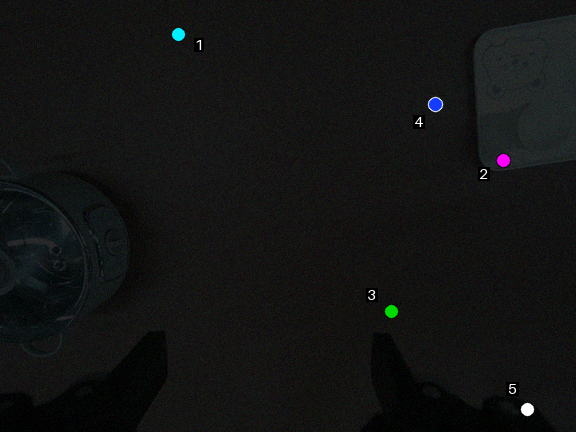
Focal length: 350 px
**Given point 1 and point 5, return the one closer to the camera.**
Point 5 sits closer.

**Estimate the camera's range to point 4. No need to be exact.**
Around 567 mm.

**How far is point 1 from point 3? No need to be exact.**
It comes to 594 mm.

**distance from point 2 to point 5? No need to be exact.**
About 581 mm.

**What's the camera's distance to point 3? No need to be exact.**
632 mm.

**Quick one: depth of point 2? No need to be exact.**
Roughly 577 mm.

